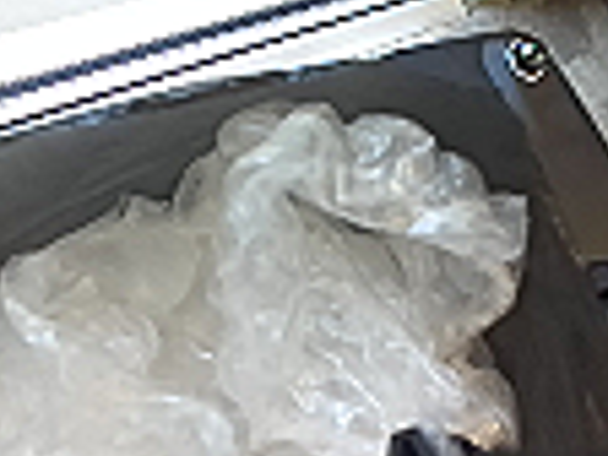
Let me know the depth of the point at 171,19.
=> 786mm
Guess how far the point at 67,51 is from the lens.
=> 750mm
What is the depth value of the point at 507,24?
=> 934mm
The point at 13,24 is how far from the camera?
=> 744mm
